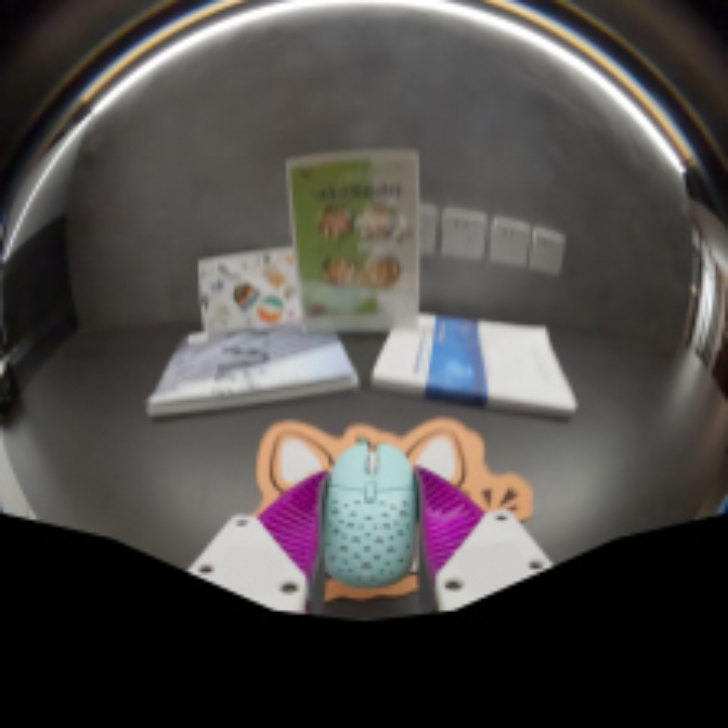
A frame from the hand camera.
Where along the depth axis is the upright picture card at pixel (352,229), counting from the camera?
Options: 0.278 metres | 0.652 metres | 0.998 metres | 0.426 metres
0.426 metres
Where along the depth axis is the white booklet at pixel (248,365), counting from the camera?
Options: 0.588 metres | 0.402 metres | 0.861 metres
0.402 metres
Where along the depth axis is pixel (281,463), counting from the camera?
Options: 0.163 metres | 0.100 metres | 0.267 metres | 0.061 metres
0.267 metres
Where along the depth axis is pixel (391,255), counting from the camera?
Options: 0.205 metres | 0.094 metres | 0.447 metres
0.447 metres
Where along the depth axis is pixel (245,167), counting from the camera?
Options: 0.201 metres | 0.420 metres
0.420 metres
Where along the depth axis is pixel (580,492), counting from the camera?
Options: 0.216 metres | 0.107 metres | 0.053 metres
0.216 metres
